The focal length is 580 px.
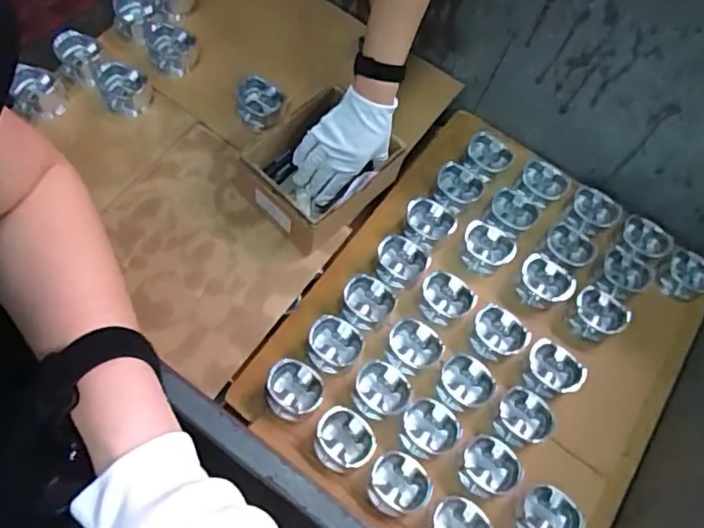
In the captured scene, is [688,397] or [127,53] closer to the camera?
[688,397]

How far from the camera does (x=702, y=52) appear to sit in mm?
751

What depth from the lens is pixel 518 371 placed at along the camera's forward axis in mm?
822

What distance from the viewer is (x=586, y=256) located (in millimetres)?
913

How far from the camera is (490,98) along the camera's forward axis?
3.294 ft

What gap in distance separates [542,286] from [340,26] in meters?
0.572

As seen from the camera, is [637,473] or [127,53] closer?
[637,473]

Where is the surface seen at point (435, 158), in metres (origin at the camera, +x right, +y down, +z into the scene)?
(0.136, -0.174, 0.959)

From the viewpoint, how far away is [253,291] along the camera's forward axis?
786mm

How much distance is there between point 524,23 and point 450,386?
1.768 feet

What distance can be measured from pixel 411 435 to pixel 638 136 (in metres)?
0.561

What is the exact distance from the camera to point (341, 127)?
775 millimetres

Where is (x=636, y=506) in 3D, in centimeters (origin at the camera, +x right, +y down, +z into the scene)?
(37.3, 31.9, 77.6)

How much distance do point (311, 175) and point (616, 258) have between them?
0.495 m

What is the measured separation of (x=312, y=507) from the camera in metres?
0.359

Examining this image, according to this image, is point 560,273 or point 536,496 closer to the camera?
point 536,496

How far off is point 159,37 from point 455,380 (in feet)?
2.279

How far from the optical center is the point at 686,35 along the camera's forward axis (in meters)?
0.746

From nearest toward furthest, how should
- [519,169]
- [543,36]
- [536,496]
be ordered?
[536,496] < [543,36] < [519,169]

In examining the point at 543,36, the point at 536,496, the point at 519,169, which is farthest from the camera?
the point at 519,169

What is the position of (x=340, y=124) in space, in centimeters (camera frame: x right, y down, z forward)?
(-1.6, -18.7, 77.5)

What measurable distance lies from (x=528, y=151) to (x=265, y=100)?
446 millimetres

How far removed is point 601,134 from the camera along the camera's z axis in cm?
92.2
